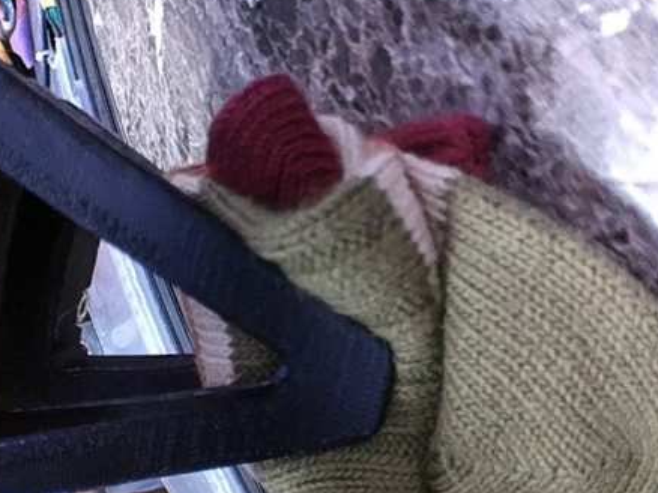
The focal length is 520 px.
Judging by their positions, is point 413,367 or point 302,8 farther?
point 302,8

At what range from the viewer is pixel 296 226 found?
0.205ft

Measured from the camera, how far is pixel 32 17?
0.411 meters

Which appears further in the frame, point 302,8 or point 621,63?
point 302,8

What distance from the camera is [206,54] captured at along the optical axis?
127 millimetres

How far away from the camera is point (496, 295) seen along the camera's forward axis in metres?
0.061

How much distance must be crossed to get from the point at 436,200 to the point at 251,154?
0.97 inches

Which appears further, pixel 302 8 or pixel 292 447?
pixel 302 8

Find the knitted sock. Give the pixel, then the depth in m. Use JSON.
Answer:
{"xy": [558, 394], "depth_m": 0.057}

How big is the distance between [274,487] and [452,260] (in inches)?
1.77

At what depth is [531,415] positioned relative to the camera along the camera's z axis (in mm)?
60

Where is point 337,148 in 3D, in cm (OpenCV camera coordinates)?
(0.1, -1.3, 6.7)

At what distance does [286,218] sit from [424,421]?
1.40 inches

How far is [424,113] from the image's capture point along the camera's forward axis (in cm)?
7.3

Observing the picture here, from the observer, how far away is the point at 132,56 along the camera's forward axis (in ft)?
0.595

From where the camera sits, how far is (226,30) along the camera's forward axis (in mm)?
115

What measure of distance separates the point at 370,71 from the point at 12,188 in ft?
0.188

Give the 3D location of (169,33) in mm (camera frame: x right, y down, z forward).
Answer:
(-50, -65, 145)
